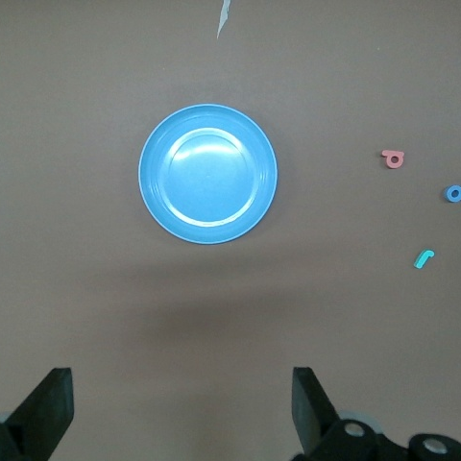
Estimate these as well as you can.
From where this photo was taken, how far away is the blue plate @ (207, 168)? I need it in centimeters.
roughly 54.6 cm
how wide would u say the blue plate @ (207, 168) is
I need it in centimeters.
roughly 19.7 cm
